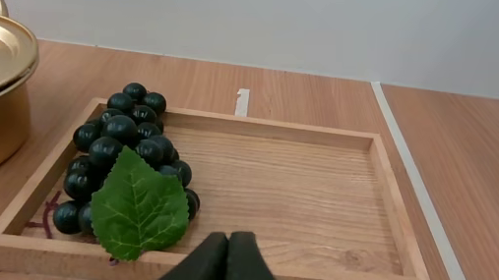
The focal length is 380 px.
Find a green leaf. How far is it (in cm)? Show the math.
Position in the image: (140, 204)
Edges: (112, 254), (163, 176)
Size in the image = √((163 − 112)² + (254 − 176)²) = 93 px
Physical size ≈ 5.0 cm
Distance from the camera = focal length × physical size / size in the image = 380 × 5.0 / 93 = 20.4 cm
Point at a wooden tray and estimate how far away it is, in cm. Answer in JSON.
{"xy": [315, 190], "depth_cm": 30.3}
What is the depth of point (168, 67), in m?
0.447
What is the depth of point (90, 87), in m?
0.389
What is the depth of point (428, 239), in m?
0.289
